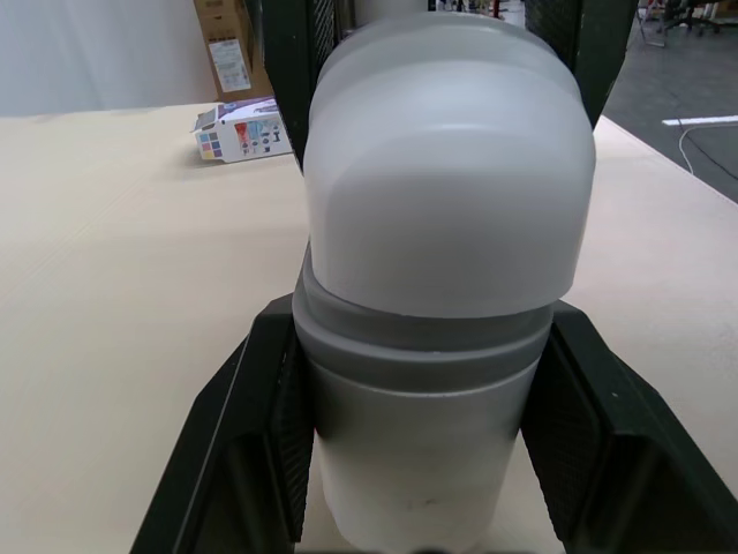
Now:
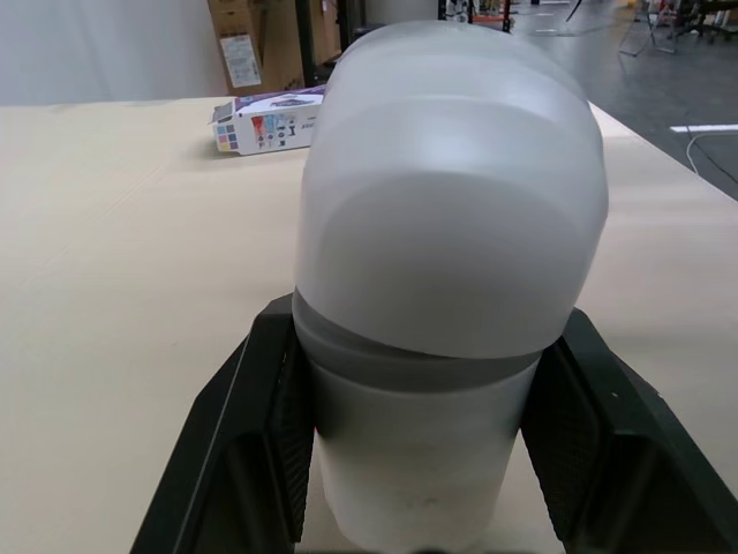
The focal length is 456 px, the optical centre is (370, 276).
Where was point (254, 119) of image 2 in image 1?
[237, 126]
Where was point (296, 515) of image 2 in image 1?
on the gripper
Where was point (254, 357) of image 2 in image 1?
on the gripper
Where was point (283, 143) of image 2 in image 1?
[267, 150]
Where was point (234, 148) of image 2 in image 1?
[218, 156]
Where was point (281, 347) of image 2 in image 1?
on the gripper
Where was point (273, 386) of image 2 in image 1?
on the gripper
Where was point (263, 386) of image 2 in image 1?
on the gripper
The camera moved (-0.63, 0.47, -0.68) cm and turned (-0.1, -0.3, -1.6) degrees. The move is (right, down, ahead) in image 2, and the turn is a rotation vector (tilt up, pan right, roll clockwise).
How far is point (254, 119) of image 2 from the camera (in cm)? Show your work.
Same point in image 1: (237, 126)
Lens distortion: small
Corrected for the turn = (237, 126) rotated by (0.1, 0.3, 1.6) degrees = (244, 122)
Parallax in x = 244 - 254 = -10 px
Pixels from centre = 244 - 370 = -126 px
Depth = (focal length * move right - pixels from centre * move ahead) / parallax = (456 * (-0.63) - (-126) * (-0.68)) / (-10) = (-287.28 - 85.68) / (-10) = -372.96 / (-10) = 37.3 cm
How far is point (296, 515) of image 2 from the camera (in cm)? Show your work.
Same point in image 1: it moves with the camera, so can't triangulate
Depth by eye ~ 7.0 cm
